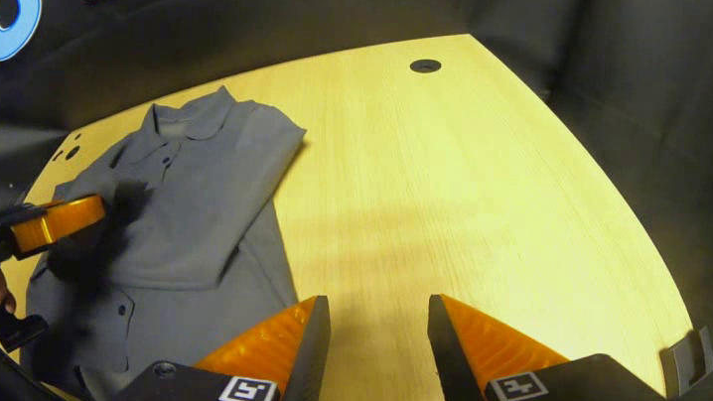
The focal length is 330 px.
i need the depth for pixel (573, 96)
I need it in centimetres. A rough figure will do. roughly 55 centimeters
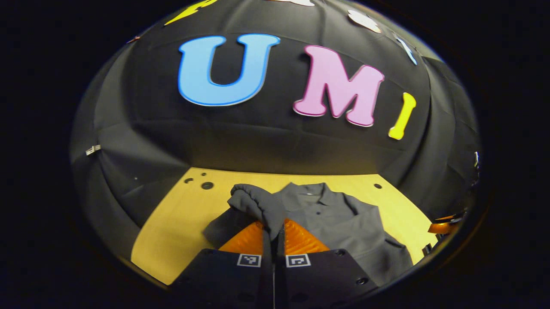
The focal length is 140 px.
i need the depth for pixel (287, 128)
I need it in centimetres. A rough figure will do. roughly 48 centimeters
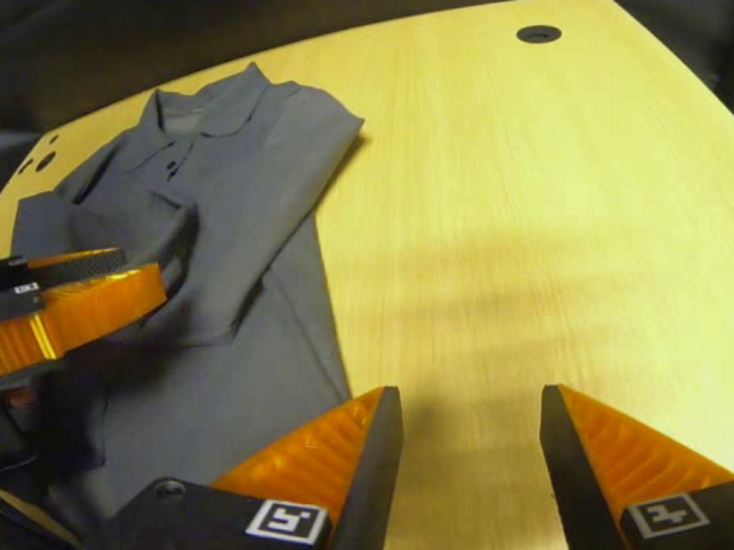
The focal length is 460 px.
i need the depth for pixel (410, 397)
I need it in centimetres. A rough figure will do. roughly 25 centimeters
